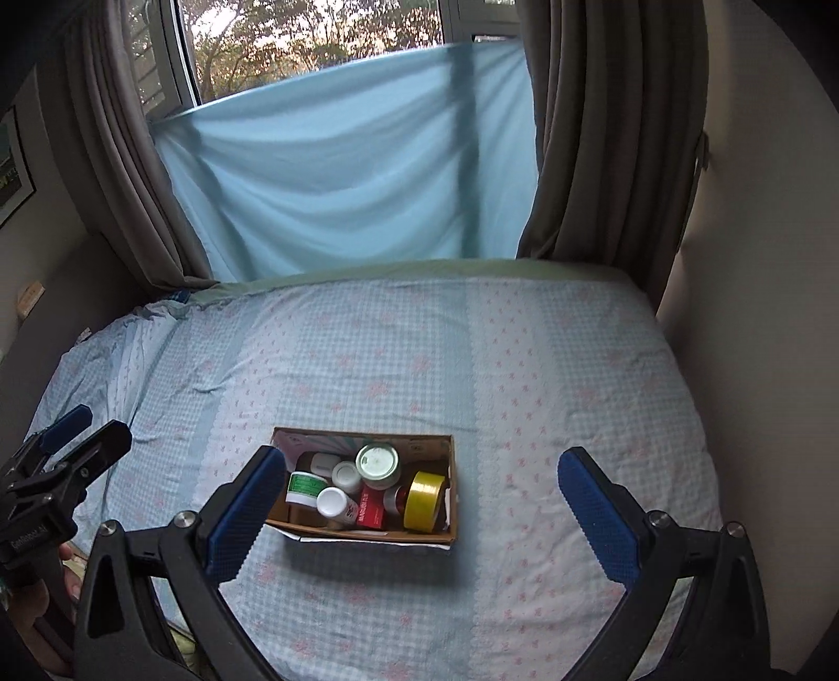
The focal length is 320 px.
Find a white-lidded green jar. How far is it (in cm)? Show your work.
Position in the image: (377, 462)
Edges: (369, 444), (390, 486)
Size in pixels = √((390 − 369)² + (486 − 444)²) = 47 px
Real size ≈ 7.5 cm
Depth = focal length × real size ÷ size in pixels = 320 × 7.5 ÷ 47 = 51.1 cm
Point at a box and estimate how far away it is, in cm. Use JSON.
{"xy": [420, 452], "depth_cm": 52.5}
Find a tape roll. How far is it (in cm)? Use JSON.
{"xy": [426, 488], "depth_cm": 44.0}
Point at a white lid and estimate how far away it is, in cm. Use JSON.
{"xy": [330, 500], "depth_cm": 42.9}
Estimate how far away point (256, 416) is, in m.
0.646
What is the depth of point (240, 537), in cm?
7.5
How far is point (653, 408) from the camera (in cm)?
53.5
